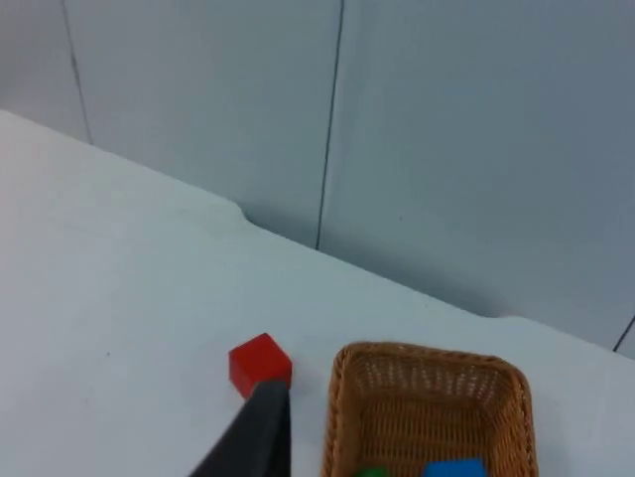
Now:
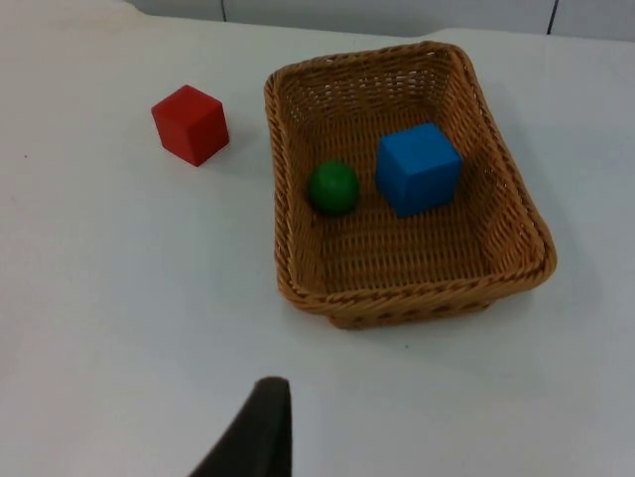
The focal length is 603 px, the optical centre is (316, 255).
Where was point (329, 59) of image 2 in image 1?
[400, 346]
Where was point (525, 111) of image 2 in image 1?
[574, 439]
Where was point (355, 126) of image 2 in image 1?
[409, 412]
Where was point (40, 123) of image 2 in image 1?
[130, 320]
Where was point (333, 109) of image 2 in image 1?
[392, 389]
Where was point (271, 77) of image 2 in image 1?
[343, 351]
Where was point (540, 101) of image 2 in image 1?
[591, 431]
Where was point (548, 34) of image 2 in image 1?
[614, 351]
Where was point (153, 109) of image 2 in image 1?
[230, 353]
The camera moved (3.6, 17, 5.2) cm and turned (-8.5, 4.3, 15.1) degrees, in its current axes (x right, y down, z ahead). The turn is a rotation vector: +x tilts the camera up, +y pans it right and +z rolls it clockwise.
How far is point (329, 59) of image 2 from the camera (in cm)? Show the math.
Match in image 1: (400, 346)
Lens distortion: small
Without the rotation = (400, 346) rotated by (8.5, -4.3, -15.1) degrees = (363, 238)
Disparity in y = 238 - 59 = 179 px
Pixels from centre = 238 - 255 = -17 px
Depth = (focal length * move down - pixels from centre * move ahead) / disparity = (603 * 17 - (-17) * 5.2) / 179 = (10251 - (-88.4)) / 179 = 10339.4 / 179 = 57.8 cm
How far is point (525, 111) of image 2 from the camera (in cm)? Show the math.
Match in image 1: (574, 439)
Lens distortion: small
Without the rotation = (574, 439) rotated by (8.5, -4.3, -15.1) degrees = (542, 279)
Disparity in y = 279 - 111 = 168 px
Pixels from centre = 279 - 255 = 24 px
Depth = (focal length * move down - pixels from centre * move ahead) / disparity = (603 * 17 - 24 * 5.2) / 168 = (10251 - 124.8) / 168 = 10126.2 / 168 = 60.3 cm
